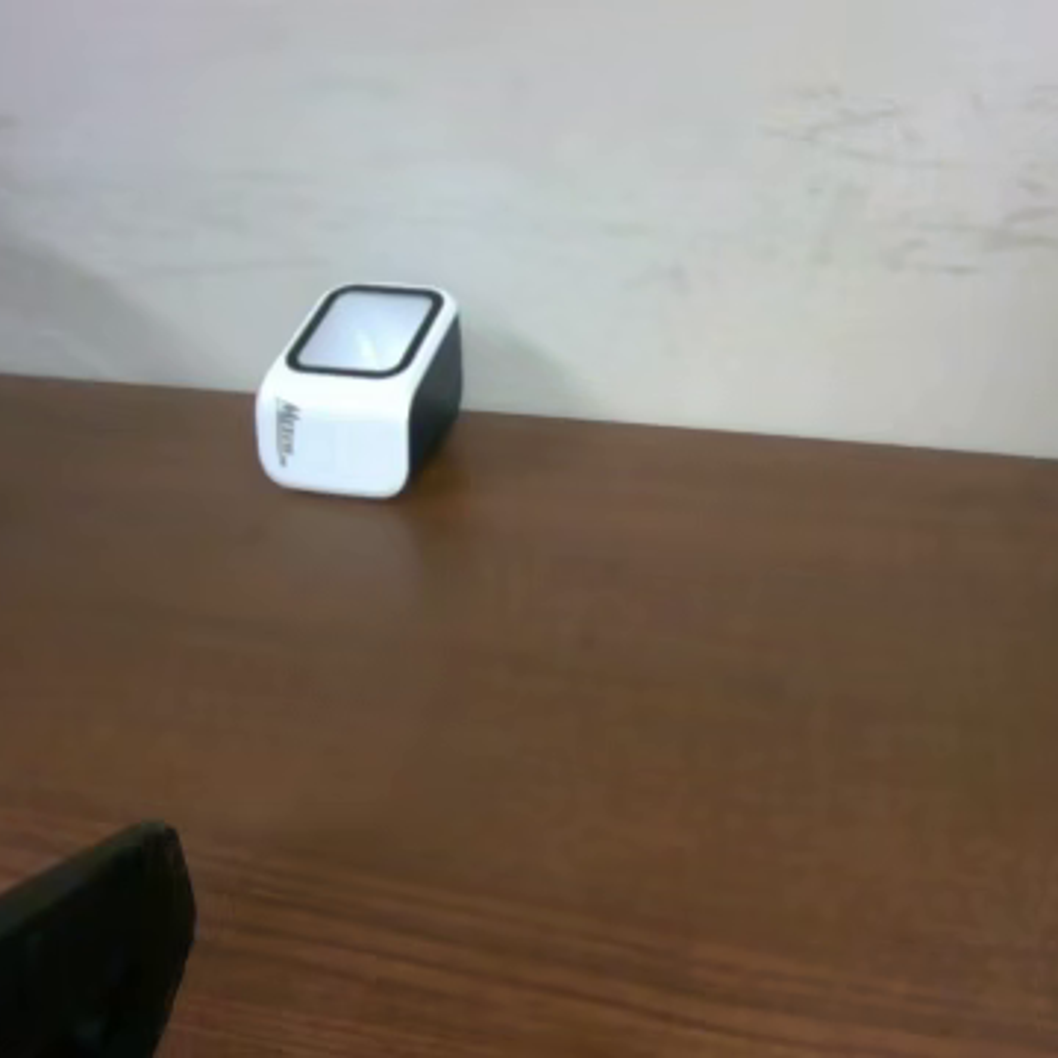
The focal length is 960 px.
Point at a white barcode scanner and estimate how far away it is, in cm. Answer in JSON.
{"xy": [360, 392], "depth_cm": 51.4}
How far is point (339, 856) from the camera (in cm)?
31.4
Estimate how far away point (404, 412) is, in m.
0.511
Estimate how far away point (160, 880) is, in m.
0.090
